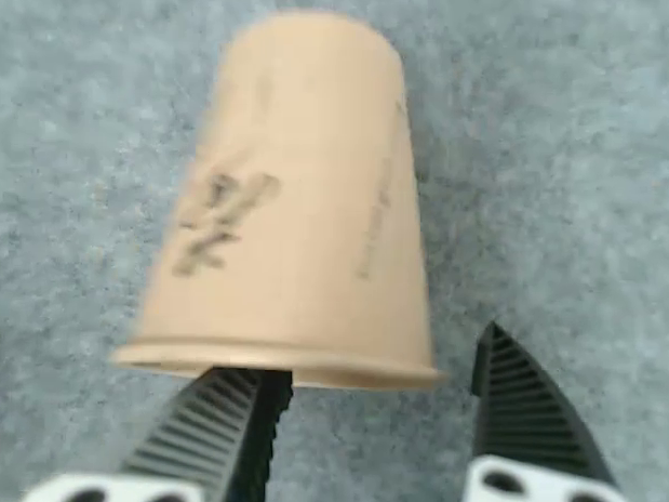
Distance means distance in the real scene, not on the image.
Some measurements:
Pixel (567,474) and pixel (590,44) sit about 4.8 in from each other.
As far as I can tell, pixel (631,136) is 5.6 in from the camera.
distance from pixel (631,136) to pixel (115,214) is roughly 5.9 in
Comparing pixel (39,315) and pixel (246,427), the more distant object is pixel (39,315).
Along the camera's viewing axis, pixel (590,44) is 5.7 in out.
